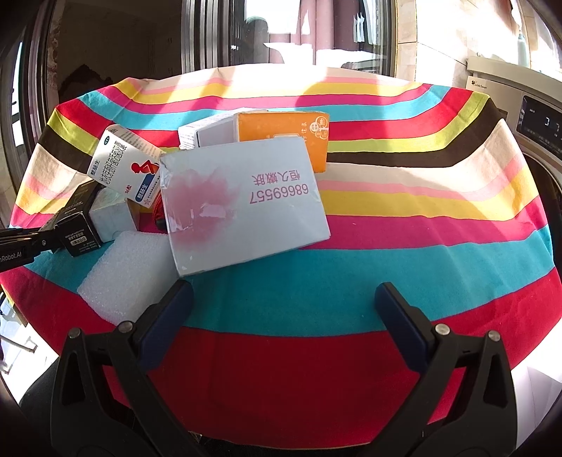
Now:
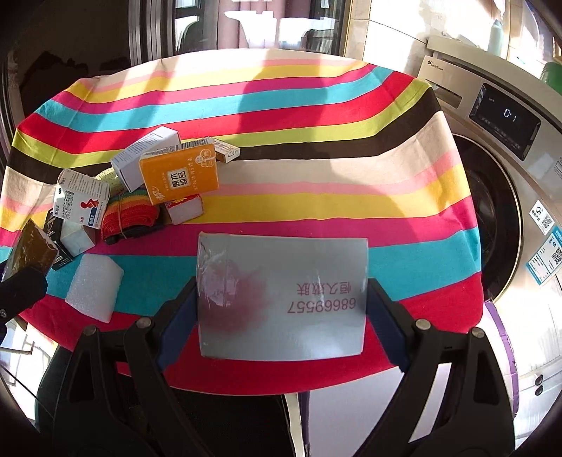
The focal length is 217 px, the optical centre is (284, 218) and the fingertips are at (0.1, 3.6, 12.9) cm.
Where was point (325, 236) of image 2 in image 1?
[438, 231]
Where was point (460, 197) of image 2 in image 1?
[531, 197]
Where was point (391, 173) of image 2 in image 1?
[468, 181]
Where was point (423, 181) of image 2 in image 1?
[497, 188]
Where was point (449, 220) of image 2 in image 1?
[523, 223]
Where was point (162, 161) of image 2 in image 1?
[269, 118]
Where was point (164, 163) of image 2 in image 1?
[272, 122]
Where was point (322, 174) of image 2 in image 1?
[410, 179]
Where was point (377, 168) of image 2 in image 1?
[455, 177]
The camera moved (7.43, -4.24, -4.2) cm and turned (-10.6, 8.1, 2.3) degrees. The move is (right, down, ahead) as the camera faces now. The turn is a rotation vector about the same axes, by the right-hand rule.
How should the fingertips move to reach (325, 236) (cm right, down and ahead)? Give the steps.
Match in image 1: (438, 231)
Lens distortion: too large to triangulate
Depth by eye ≈ 21.7 cm
Right of the camera = (x - centre x) · depth / focal length = (325 - 284) · 21.7 / 217 = 4.1 cm
Down from the camera = (y - centre y) · depth / focal length = (236 - 218) · 21.7 / 217 = 1.8 cm
From the fingertips = (right, down, depth) - fingertips = (4.1, 1.8, 21.7) - (0.1, 3.6, 12.9) = (4.0, -1.8, 8.8) cm
Between the fingers? no
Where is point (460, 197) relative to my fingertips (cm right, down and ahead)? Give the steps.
Match in image 1: (531, 197)
Lens distortion: too large to triangulate
Depth by eye ≈ 21.5 cm
Right of the camera ≈ 23.3 cm
Down from the camera ≈ -2.8 cm
From the fingertips = (right, down, depth) - fingertips = (23.3, -2.8, 21.5) - (0.1, 3.6, 12.9) = (23.2, -6.4, 8.6) cm
Between the fingers? no
